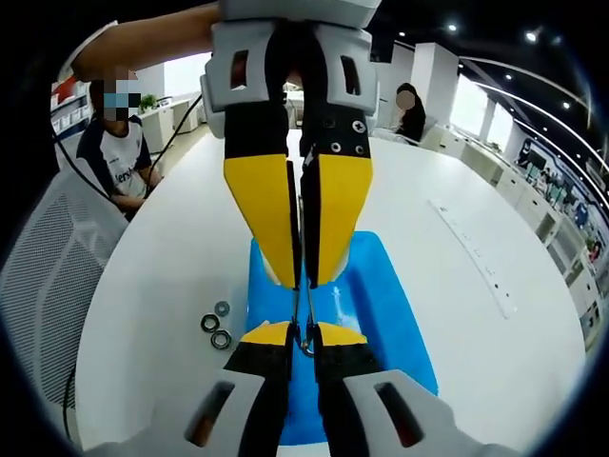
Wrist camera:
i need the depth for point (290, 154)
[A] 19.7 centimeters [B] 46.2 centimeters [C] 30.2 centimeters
B

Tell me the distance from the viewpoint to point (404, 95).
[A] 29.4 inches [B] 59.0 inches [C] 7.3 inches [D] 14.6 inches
B

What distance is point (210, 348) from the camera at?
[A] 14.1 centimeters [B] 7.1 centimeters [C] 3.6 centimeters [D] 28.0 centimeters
A

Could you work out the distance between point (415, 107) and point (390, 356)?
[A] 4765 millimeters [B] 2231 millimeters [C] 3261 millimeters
B

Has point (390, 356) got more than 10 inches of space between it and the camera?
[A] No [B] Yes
A

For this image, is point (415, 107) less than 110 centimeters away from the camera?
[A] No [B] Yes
A

